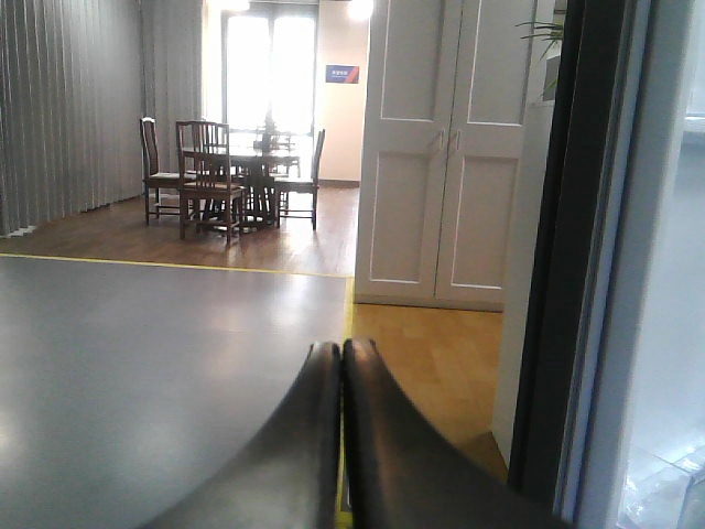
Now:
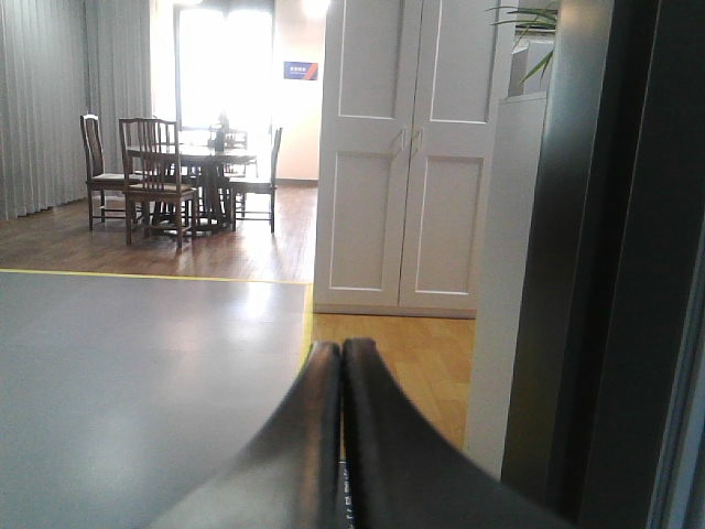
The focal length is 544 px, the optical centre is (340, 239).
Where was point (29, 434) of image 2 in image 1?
[108, 396]
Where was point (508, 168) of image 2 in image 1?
[535, 166]
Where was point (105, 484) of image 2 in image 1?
[176, 437]
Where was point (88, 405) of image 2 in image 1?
[157, 373]
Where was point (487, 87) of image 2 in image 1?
[523, 91]
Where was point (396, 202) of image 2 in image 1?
[433, 199]
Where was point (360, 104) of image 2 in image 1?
[401, 107]
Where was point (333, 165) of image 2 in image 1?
[374, 166]
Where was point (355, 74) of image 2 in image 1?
[396, 79]
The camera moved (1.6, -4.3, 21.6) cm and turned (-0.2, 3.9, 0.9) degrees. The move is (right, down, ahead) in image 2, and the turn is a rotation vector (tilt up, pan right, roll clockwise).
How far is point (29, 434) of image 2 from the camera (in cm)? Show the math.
In image 1: (108, 396)
Lens distortion: small
Without the rotation = (108, 396) rotated by (0.2, -3.9, -0.9) degrees = (66, 403)
Shift in x = 66 − 29 = 37 px
Pixels from centre = 66 − 340 = -274 px
Depth = (focal length × move right − pixels from centre × move ahead) ÷ shift = (544 × 1.6 − (-274) × 21.6) ÷ 37 = (870.4 − (-5918.4)) ÷ 37 = 6788.8 ÷ 37 = 183.5 cm
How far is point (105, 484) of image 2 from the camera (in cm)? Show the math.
In image 1: (176, 437)
Lens distortion: small
Without the rotation = (176, 437) rotated by (0.2, -3.9, -0.9) degrees = (138, 442)
Shift in y = 442 − 484 = -42 px
Pixels from centre = 442 − 239 = 203 px
Depth = (focal length × move down − pixels from centre × move ahead) ÷ shift = (544 × (-4.3) − 203 × 21.6) ÷ (-42) = (-2339.2 − 4384.8) ÷ (-42) = -6724 ÷ (-42) = 160.1 cm
